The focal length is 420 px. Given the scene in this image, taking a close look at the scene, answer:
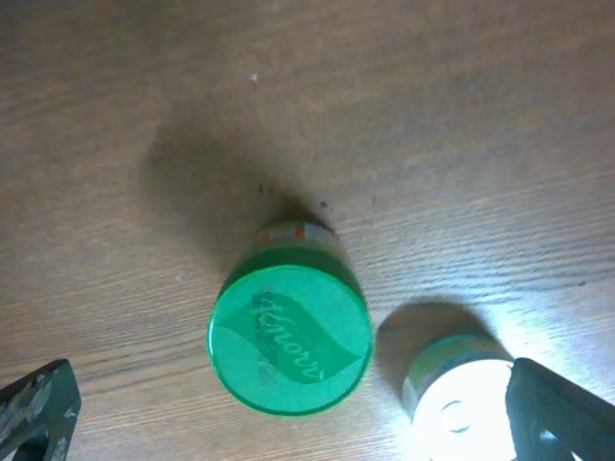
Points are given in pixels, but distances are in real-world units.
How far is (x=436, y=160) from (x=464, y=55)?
0.181 ft

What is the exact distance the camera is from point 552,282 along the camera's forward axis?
0.246 m

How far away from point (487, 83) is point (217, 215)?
0.162m

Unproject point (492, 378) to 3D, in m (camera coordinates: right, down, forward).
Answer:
(0.099, 0.079, 0.225)

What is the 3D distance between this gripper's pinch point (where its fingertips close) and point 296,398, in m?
0.080

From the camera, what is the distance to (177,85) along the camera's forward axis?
219mm

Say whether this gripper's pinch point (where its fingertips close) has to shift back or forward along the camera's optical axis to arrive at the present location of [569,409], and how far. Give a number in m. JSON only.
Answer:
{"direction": "back", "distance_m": 0.020}

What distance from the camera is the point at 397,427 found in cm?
26.6

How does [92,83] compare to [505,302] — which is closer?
[92,83]

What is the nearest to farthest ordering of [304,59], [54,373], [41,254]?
1. [54,373]
2. [304,59]
3. [41,254]

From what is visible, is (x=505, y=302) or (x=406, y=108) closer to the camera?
(x=406, y=108)

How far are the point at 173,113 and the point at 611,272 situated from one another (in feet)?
0.869

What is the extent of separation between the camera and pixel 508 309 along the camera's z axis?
0.249 metres

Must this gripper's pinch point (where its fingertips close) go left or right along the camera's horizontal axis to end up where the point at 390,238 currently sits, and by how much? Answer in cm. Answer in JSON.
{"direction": "right", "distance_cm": 5.0}

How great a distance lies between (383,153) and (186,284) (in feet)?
0.447

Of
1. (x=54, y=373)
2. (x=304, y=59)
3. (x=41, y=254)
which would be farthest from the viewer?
(x=41, y=254)

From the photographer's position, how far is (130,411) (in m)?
0.263

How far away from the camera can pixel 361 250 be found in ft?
0.788

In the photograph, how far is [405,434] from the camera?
0.879 ft

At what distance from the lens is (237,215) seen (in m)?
0.235

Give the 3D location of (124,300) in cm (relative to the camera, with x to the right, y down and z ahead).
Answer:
(-11.0, 4.2, 24.6)

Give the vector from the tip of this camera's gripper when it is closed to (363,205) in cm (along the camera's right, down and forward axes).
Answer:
(3.4, -4.9, 13.9)

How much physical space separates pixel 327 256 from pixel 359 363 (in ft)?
0.144

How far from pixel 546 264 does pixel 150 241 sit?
229 mm

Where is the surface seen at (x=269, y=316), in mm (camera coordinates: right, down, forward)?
(-15, 33, 159)

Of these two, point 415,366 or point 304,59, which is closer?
point 304,59

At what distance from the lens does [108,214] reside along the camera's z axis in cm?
23.4
